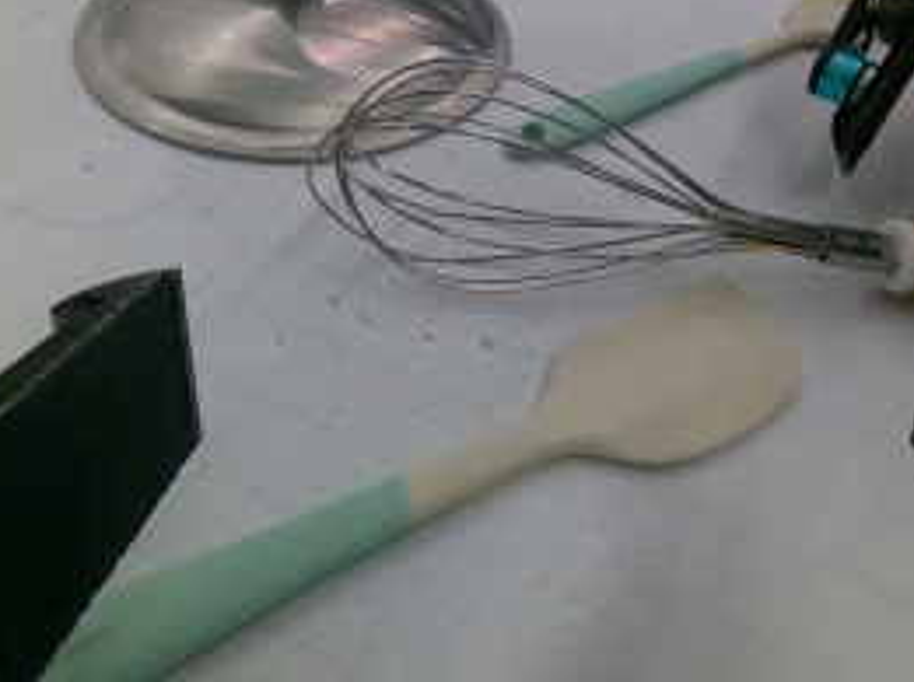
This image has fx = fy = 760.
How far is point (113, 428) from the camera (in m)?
0.076
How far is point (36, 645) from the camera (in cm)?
6.5
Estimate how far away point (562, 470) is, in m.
0.165
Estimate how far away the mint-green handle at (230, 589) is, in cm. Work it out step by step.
Physical size ≈ 1.4 cm
Edges: (215, 551), (243, 623)
Size in pixels = sqrt((243 - 215)^2 + (623 - 551)^2) = 77 px
Depth = focal length * physical size / size in pixels = 760 * 1.4 / 77 = 13.8 cm
